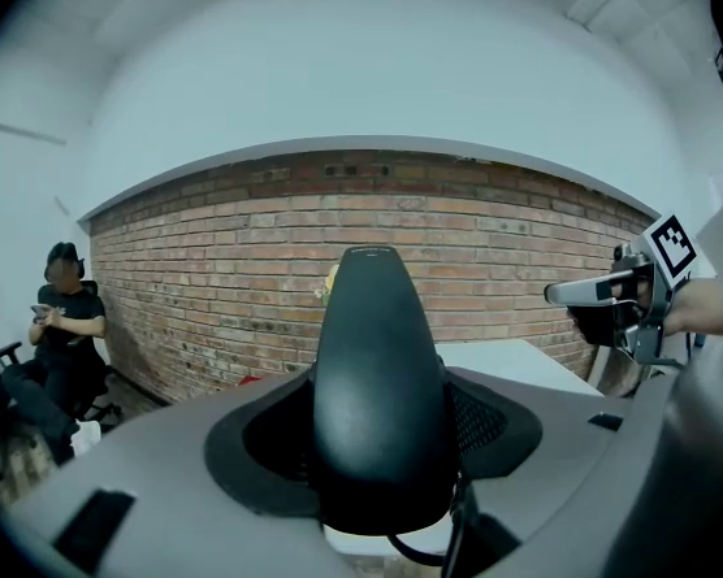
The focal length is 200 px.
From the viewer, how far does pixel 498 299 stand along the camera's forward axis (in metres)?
0.639

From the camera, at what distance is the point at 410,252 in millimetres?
640

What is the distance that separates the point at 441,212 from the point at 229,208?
79.9 centimetres

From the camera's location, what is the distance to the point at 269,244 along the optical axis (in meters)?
0.675

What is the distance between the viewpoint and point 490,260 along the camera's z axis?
617 mm

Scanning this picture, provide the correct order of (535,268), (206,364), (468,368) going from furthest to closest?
(206,364) → (535,268) → (468,368)

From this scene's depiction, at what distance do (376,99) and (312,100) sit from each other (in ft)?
0.636

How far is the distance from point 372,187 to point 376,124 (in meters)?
0.205

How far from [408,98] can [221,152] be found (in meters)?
0.617

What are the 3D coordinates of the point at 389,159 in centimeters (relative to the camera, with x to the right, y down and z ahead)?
(9.2, -44.3, 58.2)

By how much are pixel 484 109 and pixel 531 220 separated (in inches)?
17.17

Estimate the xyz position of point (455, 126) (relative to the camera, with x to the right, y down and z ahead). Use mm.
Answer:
(269, -468, 423)

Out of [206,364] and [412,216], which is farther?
[206,364]

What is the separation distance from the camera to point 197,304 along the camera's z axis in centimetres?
75.5

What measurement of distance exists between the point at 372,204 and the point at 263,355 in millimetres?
734

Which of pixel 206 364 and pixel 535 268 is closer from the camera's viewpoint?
pixel 535 268

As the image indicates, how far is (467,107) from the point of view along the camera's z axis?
0.403 m

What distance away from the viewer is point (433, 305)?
2.181ft

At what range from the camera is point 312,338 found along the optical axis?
72.7 cm

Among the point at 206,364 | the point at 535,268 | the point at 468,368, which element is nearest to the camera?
the point at 468,368

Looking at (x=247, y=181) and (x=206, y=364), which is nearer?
(x=247, y=181)

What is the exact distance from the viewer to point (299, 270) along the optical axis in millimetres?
683

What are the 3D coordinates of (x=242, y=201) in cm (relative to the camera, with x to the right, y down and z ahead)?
(-46.0, -32.7, 65.1)
